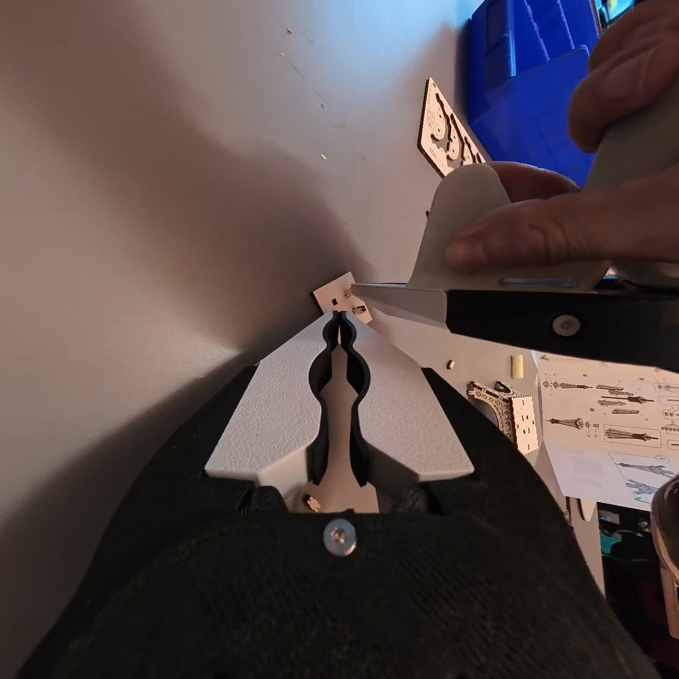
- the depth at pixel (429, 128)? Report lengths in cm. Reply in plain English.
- Estimated at 25.2 centimetres.
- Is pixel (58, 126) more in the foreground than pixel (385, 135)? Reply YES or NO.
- YES.
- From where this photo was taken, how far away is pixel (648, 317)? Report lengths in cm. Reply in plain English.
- I'd estimate 6.4 centimetres.
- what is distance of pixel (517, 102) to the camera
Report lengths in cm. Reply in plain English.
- It's 28.6 centimetres away.
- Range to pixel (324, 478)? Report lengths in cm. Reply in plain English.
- 14.2 centimetres from the camera.
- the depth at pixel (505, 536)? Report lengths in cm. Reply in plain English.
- That's 5.3 centimetres.
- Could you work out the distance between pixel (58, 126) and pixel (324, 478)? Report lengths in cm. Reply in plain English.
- Straight line: 16.9 centimetres.
